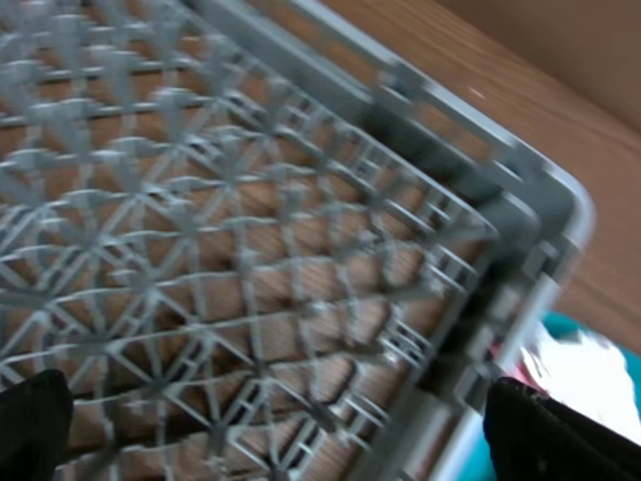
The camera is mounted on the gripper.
Input: Length of the straight line joining point (366, 283) and point (442, 381)? I need it in inches. Answer in JSON.
Output: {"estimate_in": 3.7}
Input: Length of the straight line joining point (90, 107) and point (92, 151)? I need it in inches. Answer in JSON.
Output: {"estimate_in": 1.5}
Input: Length of the straight line joining point (546, 60) and point (127, 287)? I need it in inches. Answer in JSON.
Output: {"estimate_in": 17.1}
Input: distance camera point (335, 255)
I need it in inches. Answer in JSON.
Output: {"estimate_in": 14.0}
Input: Guess how far point (546, 60) is from the lens. I need it in inches. Answer in JSON.
Output: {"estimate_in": 17.2}
Input: How far into the scene is point (442, 381), counting from the camera? I need it in inches. Answer in JSON.
Output: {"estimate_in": 11.8}
